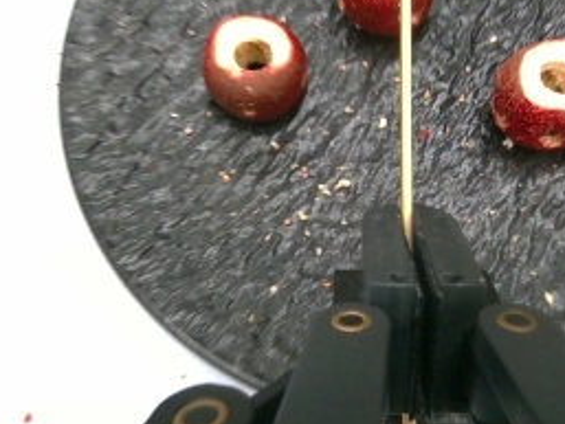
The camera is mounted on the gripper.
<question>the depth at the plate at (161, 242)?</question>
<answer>5.2 inches.</answer>
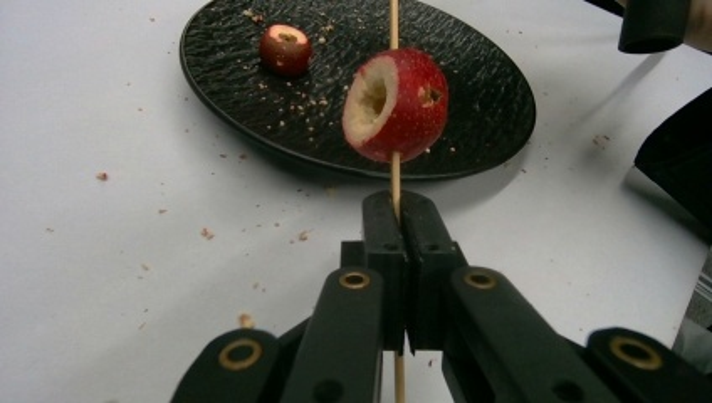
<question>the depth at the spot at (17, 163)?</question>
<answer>6.0 inches.</answer>
